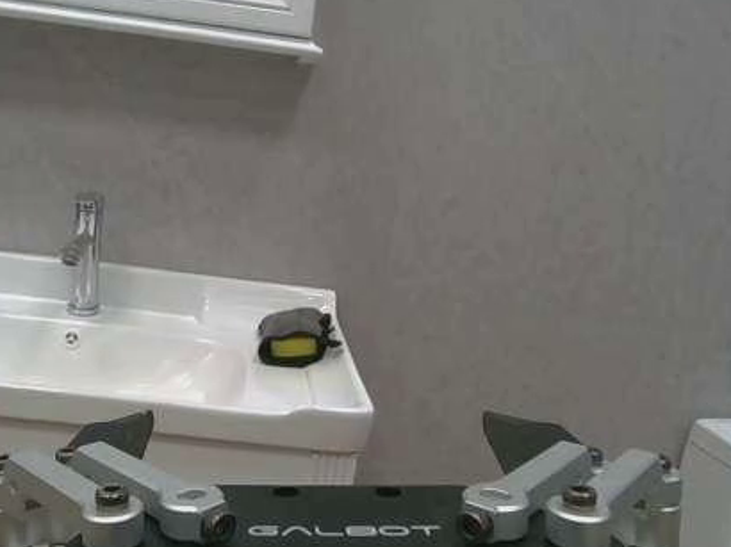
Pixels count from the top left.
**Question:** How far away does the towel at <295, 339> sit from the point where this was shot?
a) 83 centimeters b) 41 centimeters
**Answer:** a) 83 centimeters

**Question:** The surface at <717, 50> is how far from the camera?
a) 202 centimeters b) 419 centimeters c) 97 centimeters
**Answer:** c) 97 centimeters

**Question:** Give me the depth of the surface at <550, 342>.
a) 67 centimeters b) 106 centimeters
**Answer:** b) 106 centimeters

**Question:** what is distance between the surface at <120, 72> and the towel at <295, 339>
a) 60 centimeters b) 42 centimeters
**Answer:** b) 42 centimeters

